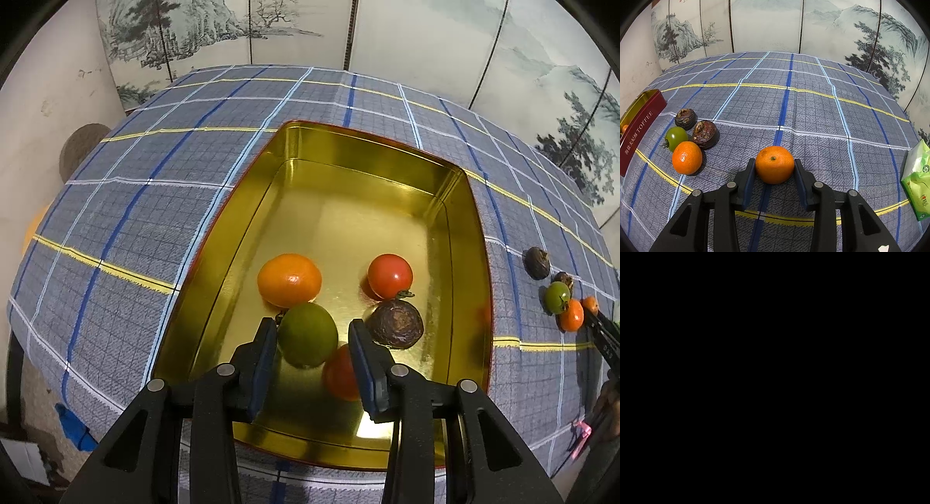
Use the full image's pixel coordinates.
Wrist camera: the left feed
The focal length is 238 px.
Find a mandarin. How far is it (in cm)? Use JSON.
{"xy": [289, 280], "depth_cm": 13.6}
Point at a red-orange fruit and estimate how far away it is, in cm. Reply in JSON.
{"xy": [341, 372], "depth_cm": 11.8}
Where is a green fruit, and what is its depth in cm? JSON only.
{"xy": [308, 340], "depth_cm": 11.7}
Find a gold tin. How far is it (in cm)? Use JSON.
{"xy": [388, 159], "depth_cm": 20.2}
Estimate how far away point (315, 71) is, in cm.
40.5
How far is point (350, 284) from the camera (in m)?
0.171
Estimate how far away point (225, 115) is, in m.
0.286
